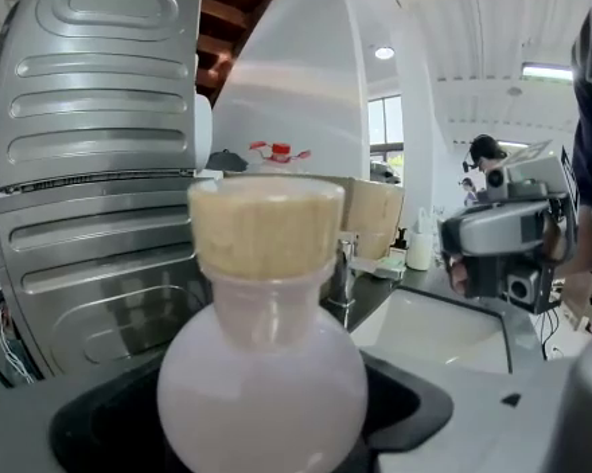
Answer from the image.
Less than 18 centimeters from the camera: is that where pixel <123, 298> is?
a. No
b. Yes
a
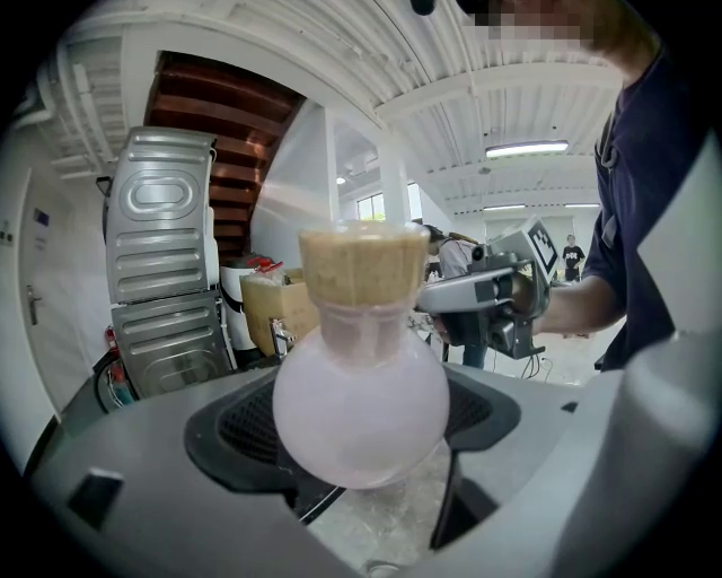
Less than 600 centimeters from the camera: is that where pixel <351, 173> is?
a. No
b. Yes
b
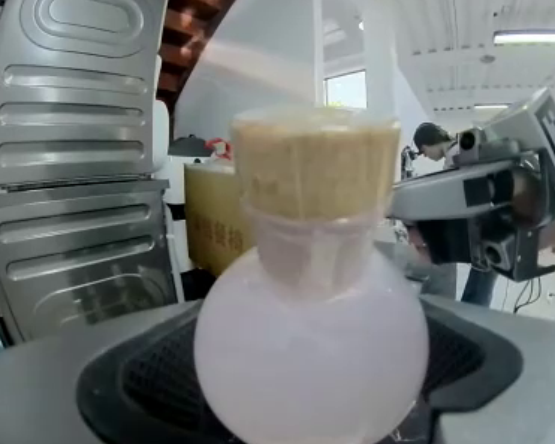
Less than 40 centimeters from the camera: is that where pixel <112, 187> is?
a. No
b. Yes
a
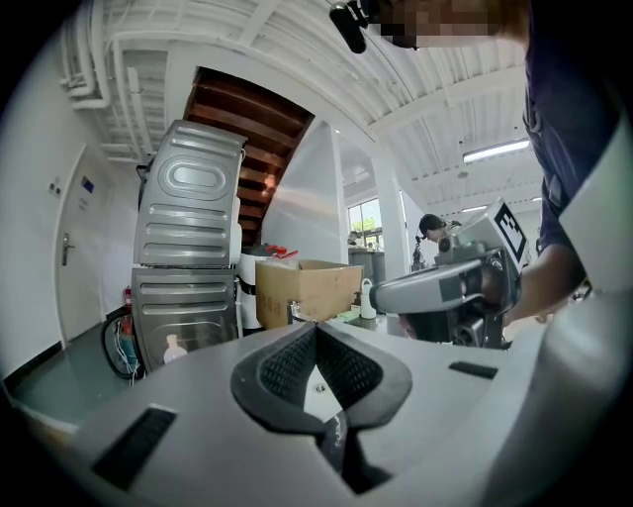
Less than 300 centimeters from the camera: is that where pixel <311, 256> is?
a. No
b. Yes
b
